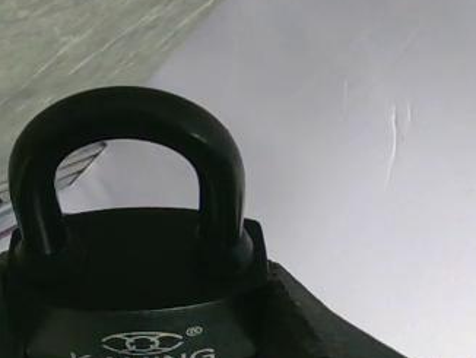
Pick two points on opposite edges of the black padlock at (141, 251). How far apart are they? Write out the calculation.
True span ~ 5.1 cm
Opposite edges: (10, 251), (265, 251)
Span in pixels = 265 - 10 = 255 px
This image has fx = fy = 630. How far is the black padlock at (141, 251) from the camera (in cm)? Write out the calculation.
Distance = focal length * true span / span in pixels = 630 * 5.1 / 255 = 12.6 cm
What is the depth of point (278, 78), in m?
0.634
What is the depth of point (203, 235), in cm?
12.1
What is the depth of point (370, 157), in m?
0.623
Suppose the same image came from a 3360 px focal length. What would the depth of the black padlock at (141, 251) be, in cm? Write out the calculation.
Distance = focal length * true span / span in pixels = 3360 * 5.1 / 255 = 67.2 cm
